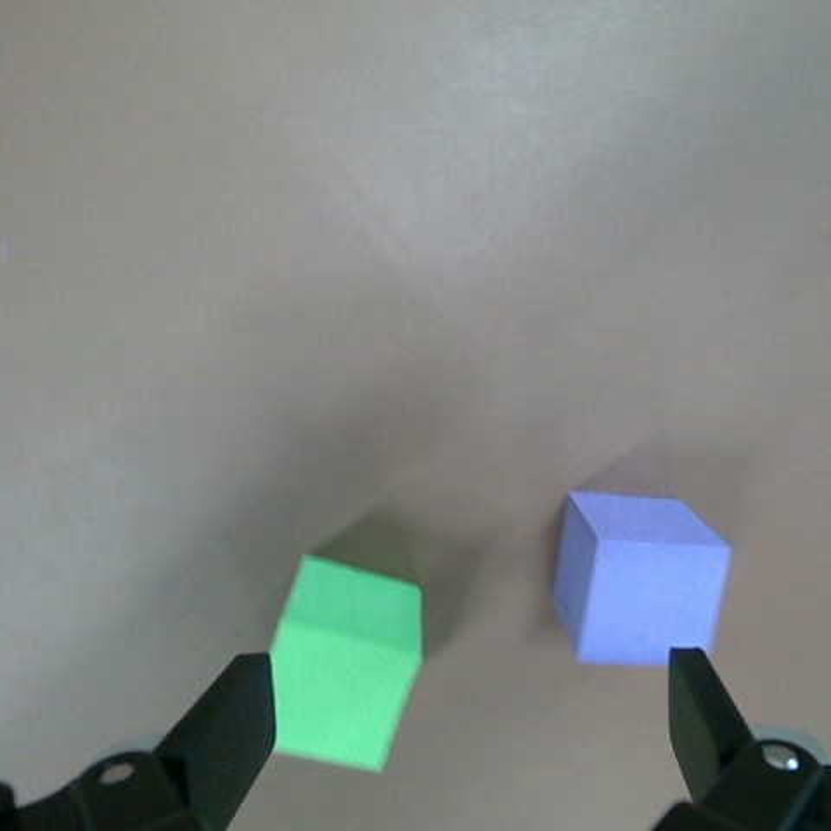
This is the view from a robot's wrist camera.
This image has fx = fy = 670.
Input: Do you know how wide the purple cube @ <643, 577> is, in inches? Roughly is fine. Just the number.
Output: 3
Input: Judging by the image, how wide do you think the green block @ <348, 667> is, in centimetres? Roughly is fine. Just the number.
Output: 6
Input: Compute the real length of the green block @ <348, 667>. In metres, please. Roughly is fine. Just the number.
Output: 0.09
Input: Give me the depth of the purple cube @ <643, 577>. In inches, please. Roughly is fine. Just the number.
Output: 11
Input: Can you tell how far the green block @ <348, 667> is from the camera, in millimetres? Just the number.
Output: 277
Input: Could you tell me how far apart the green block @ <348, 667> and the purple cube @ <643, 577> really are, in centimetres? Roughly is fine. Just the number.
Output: 13
